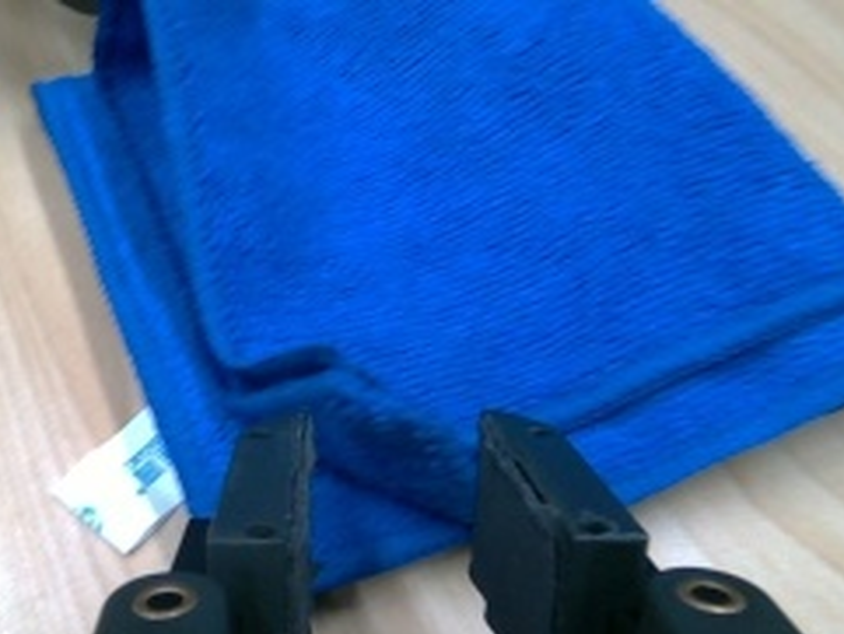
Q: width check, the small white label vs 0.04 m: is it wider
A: nope
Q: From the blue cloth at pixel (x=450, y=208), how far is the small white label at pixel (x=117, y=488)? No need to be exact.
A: 0.09 m
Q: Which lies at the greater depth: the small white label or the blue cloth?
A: the blue cloth
